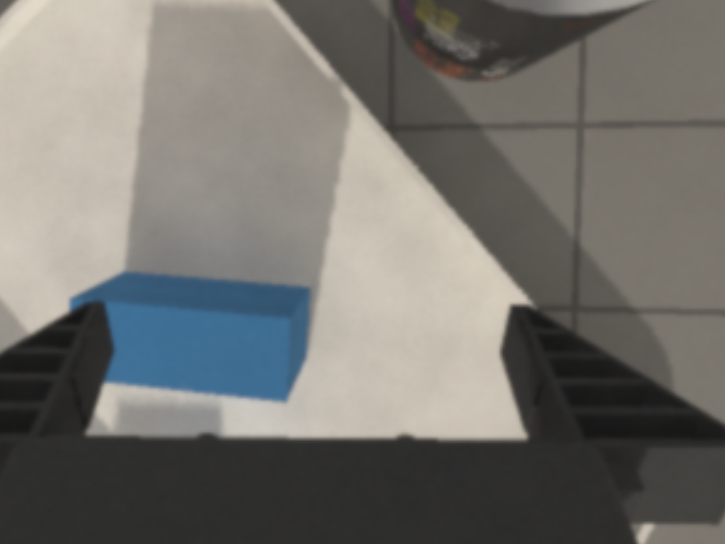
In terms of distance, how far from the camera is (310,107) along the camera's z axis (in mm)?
214

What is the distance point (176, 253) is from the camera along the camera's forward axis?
22.7 centimetres

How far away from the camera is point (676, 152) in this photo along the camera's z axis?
0.212 metres

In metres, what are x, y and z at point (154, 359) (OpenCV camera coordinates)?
(-0.060, 0.024, 0.194)

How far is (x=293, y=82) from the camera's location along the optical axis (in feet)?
0.697

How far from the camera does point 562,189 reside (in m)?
0.217

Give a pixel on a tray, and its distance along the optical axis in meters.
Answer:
(191,176), 0.221 meters

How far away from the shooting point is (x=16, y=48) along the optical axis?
21.6cm

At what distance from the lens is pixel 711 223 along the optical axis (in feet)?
0.710

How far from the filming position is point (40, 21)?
213mm

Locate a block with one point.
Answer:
[204, 335]
